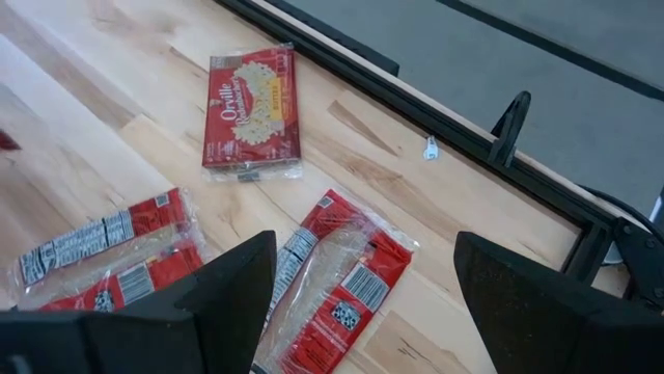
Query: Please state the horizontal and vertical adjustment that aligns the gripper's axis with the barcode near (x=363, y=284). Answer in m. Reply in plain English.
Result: To line the gripper up with the barcode near (x=363, y=284) in its own frame, it should move 0.015m right and 0.131m down.
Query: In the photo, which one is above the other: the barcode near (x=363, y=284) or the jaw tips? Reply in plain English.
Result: The jaw tips appear above the barcode near (x=363, y=284) in the photo.
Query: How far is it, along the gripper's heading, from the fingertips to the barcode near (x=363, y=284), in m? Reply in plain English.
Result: Depth-wise, along the approach, the barcode near (x=363, y=284) lies in front of the fingers by 0.160m.
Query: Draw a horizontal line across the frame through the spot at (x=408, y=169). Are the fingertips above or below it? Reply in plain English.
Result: The fingertips appear below the spot at (x=408, y=169) in the frame.
